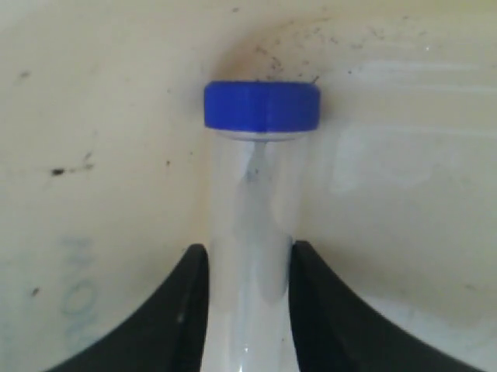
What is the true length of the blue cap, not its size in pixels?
30 millimeters
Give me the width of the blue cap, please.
12 millimeters
